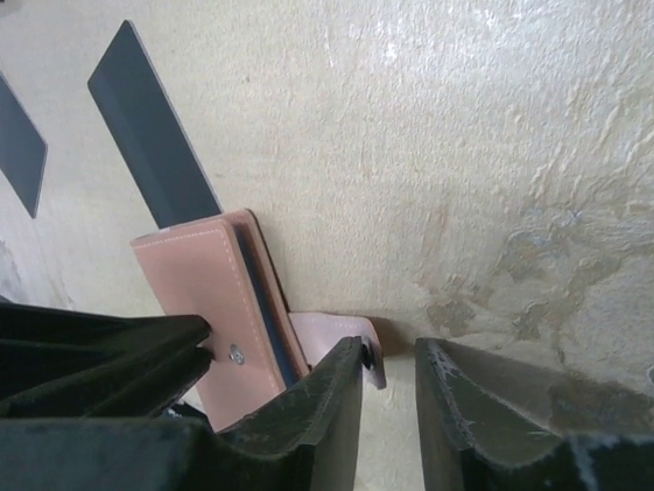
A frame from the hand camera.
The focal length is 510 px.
How far off is the surface at (49, 193) from whoever took this picture? I need it in inches. Just the number. Answer: 12.6
Can you tell how far the surface at (318, 119) is from the camera? I need it in inches. Just the number. Answer: 5.8
How far does the surface at (74, 274) lie from the point of view of this shot? I need it in inches. Just the number. Answer: 13.6
The surface at (36, 484) and the surface at (535, 41): which of them is farther from the lens? Answer: surface at (535, 41)
What depth does the camera see the surface at (321, 116) at? I need it in inches. Just the number. Answer: 5.7
